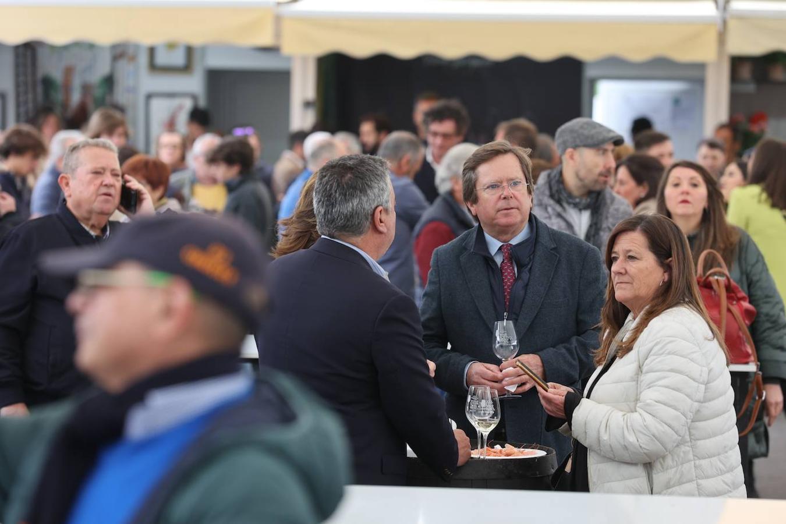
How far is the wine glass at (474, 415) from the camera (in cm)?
601.7
